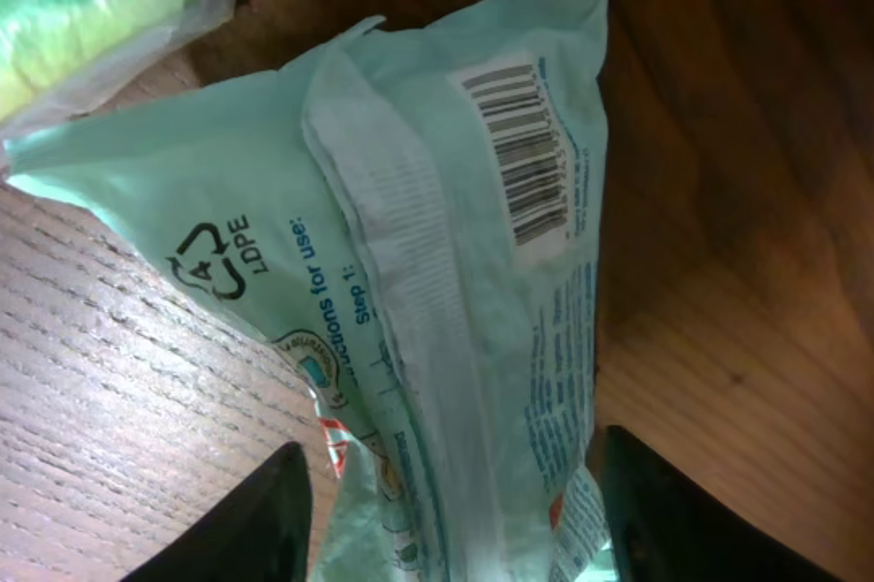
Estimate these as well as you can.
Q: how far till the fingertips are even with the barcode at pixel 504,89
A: 0.4 in
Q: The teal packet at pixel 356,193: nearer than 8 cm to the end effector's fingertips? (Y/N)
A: Y
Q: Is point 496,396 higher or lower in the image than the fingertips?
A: higher
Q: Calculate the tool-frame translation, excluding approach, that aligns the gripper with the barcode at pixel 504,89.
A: right: 0.4 in; up: 2.6 in
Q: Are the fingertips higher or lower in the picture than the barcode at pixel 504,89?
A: lower
